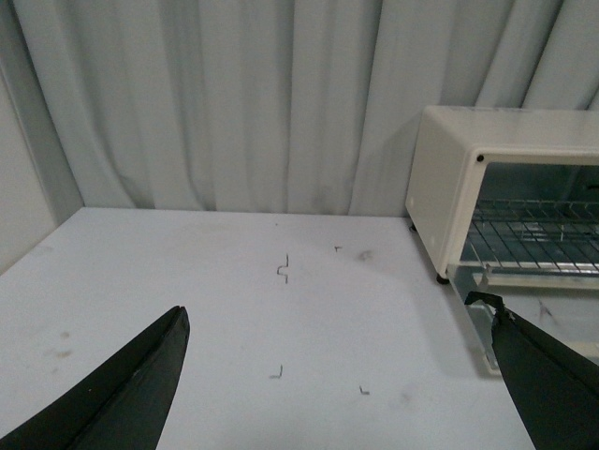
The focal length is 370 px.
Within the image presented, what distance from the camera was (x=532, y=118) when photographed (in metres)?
0.51

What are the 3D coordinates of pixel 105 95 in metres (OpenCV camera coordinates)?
(-0.300, -0.209, 0.573)

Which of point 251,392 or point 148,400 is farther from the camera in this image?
point 251,392

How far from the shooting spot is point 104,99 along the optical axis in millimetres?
577

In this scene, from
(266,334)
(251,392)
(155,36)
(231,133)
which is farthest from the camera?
(231,133)

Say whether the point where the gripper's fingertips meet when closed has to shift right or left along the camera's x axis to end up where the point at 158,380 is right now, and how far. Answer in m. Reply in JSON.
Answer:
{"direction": "left", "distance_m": 0.040}

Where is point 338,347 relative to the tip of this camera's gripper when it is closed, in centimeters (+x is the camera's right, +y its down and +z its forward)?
(3.5, 10.9, 31.4)

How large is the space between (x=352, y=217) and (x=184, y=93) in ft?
1.13

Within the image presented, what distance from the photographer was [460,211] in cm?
43.0

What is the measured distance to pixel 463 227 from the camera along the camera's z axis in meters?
0.44

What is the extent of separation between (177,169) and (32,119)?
0.707 feet

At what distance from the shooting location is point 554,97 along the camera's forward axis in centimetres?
54.8

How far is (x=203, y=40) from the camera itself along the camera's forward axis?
20.42 inches

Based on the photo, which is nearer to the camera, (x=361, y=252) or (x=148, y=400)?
(x=148, y=400)

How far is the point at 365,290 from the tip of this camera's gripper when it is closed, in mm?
411

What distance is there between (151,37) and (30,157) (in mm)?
253

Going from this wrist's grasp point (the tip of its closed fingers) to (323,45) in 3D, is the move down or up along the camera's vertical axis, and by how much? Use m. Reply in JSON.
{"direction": "up", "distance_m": 0.278}

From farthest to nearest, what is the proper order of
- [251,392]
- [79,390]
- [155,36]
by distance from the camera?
[155,36] → [251,392] → [79,390]

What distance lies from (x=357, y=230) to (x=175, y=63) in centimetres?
38.2

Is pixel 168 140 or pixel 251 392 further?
pixel 168 140

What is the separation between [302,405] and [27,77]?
1.918ft

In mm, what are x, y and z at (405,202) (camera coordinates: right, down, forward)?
(181, -48, 636)

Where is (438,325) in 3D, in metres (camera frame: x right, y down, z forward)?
(0.167, 0.114, 0.446)

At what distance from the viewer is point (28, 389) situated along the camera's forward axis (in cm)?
36.4

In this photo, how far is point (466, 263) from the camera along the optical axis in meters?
0.46

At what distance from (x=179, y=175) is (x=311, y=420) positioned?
44.9 centimetres

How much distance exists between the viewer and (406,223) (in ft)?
2.16
